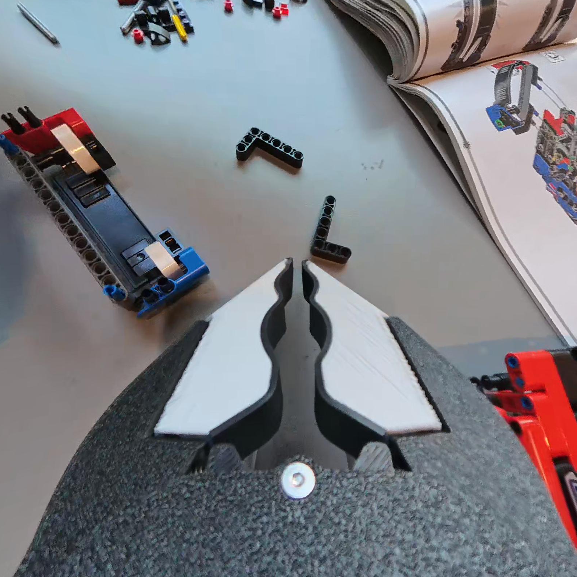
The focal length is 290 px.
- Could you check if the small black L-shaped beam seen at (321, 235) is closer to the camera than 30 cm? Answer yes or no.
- yes
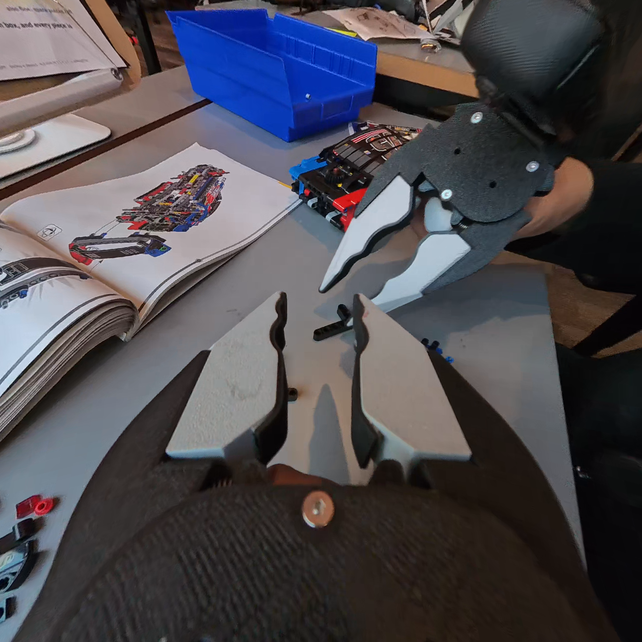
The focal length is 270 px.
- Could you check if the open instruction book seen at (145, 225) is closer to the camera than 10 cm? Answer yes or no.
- no
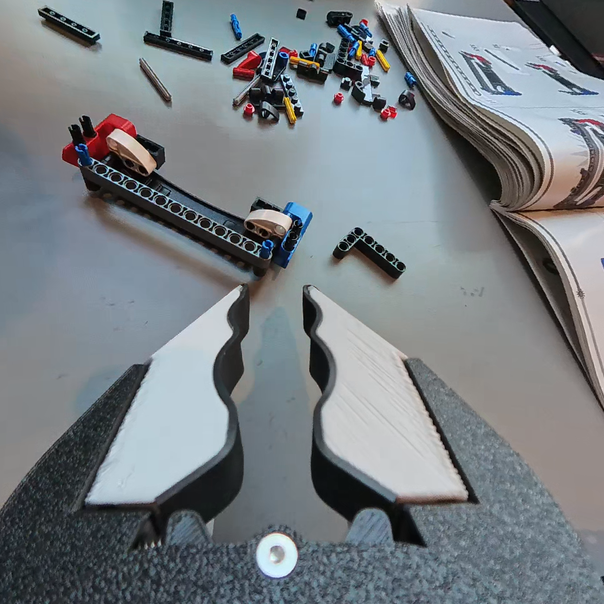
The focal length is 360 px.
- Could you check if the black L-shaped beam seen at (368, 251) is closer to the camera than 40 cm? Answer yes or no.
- yes
